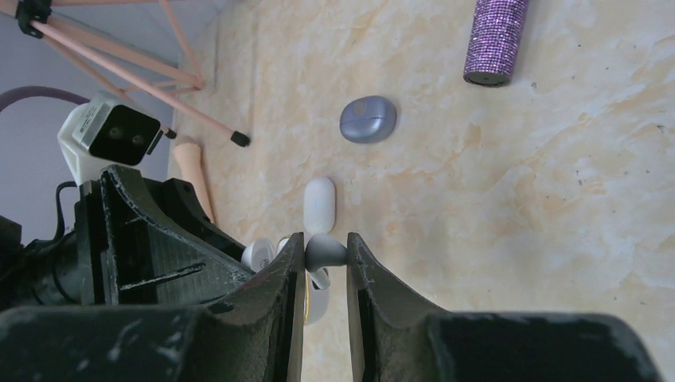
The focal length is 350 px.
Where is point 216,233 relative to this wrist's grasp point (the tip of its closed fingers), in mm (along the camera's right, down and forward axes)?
(-78, 7, 85)

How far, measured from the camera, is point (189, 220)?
241 millimetres

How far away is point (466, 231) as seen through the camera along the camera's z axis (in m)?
0.284

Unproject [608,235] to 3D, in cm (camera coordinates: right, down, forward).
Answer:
(17.5, 2.7, 22.0)

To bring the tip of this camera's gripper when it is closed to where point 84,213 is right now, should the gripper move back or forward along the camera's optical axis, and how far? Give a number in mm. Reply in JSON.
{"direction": "forward", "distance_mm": 57}

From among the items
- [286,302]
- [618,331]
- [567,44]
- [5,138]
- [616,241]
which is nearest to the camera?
[618,331]

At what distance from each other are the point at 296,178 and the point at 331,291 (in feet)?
0.499

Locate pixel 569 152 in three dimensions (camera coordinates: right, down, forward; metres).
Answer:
(0.165, -0.029, 0.242)

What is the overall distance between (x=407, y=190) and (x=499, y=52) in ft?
0.452

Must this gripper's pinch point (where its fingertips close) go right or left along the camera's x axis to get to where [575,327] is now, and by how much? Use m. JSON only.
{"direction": "right", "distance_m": 0.027}

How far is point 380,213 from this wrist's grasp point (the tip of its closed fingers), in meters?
0.203

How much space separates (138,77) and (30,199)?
1.177 ft

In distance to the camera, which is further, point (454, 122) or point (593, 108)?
point (454, 122)

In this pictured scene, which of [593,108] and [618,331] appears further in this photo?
[593,108]

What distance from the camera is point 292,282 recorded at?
96mm

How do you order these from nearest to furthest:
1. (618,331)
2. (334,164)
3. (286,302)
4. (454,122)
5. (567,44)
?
(618,331), (286,302), (567,44), (454,122), (334,164)

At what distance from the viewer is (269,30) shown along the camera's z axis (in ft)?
1.829

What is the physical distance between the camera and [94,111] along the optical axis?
0.229m

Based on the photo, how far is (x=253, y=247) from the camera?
19.9cm

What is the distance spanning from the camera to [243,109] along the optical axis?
1.880 ft

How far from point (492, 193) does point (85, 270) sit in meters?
0.285

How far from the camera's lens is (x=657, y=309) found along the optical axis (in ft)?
0.652

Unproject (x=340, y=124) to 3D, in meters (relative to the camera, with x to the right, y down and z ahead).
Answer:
(0.003, -0.074, 0.369)

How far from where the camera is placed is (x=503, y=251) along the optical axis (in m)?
0.262

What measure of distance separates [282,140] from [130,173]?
0.907ft

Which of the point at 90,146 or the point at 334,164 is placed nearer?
the point at 90,146

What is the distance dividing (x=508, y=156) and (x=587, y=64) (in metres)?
0.081
